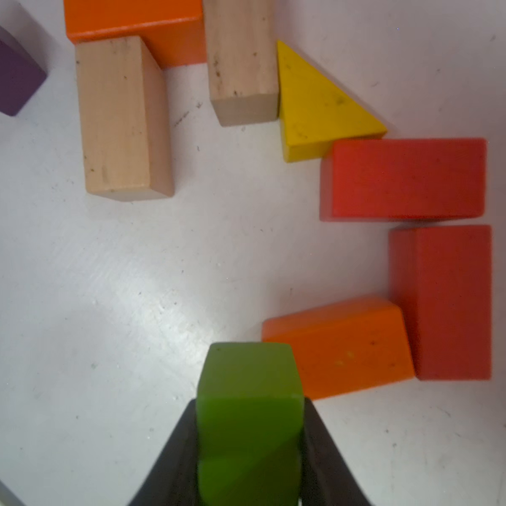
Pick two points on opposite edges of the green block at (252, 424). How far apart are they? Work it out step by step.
Real size ≈ 2.7 cm
Opposite edges: (197, 424), (302, 424)
Apparent size = 302 - 197 = 105 px
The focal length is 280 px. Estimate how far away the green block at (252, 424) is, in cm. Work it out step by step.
Depth = focal length · real size / apparent size = 280 · 2.7 / 105 = 7.2 cm
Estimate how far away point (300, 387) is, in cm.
7.7
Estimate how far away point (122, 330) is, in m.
0.152
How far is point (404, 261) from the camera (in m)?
0.125
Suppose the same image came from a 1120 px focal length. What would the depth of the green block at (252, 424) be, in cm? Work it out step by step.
Depth = focal length · real size / apparent size = 1120 · 2.7 / 105 = 28.8 cm
